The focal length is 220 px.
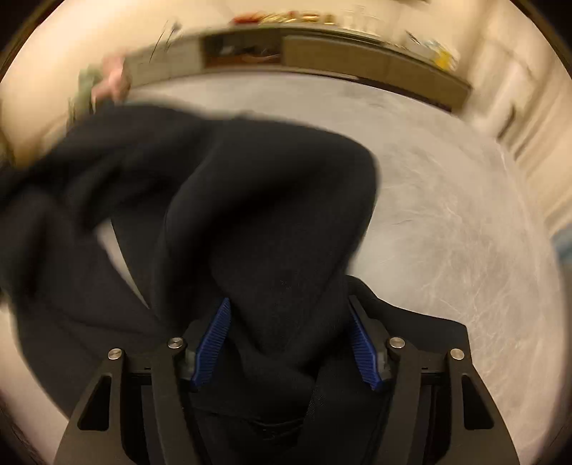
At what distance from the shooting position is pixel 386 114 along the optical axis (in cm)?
30.2

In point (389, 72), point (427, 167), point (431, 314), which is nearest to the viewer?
point (431, 314)

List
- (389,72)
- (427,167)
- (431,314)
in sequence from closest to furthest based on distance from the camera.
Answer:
1. (431,314)
2. (427,167)
3. (389,72)

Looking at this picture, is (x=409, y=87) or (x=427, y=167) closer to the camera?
(x=427, y=167)

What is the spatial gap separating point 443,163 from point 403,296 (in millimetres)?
227

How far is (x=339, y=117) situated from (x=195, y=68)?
4.249ft

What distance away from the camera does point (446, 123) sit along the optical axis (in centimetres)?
31.4

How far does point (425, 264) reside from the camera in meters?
0.185

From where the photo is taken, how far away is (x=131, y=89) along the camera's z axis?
3.374 ft

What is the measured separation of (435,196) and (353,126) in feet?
0.498

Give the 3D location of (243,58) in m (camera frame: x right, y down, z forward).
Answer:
(-0.267, -1.183, 1.036)

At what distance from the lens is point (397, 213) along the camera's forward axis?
21.1 cm

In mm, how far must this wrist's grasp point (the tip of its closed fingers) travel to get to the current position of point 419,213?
183

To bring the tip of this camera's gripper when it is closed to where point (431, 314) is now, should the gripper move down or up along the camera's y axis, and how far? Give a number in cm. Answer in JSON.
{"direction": "down", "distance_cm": 3.0}

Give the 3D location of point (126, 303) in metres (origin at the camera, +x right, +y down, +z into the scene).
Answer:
(-0.141, 0.054, 0.152)

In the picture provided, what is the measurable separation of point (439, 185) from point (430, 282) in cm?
14.2

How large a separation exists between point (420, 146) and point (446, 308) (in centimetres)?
24.1

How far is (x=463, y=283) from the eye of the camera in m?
0.174

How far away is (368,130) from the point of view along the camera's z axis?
27.7 cm

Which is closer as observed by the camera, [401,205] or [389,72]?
[401,205]

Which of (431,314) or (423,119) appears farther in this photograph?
(423,119)

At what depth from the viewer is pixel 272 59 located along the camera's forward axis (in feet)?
3.347

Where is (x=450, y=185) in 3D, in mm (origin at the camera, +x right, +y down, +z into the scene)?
(227, -78, 234)

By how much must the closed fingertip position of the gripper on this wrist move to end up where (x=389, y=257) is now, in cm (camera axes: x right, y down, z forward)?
(9.6, -2.3, 5.9)

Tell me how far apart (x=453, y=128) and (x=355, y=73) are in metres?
0.993

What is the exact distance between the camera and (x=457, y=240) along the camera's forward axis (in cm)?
19.6
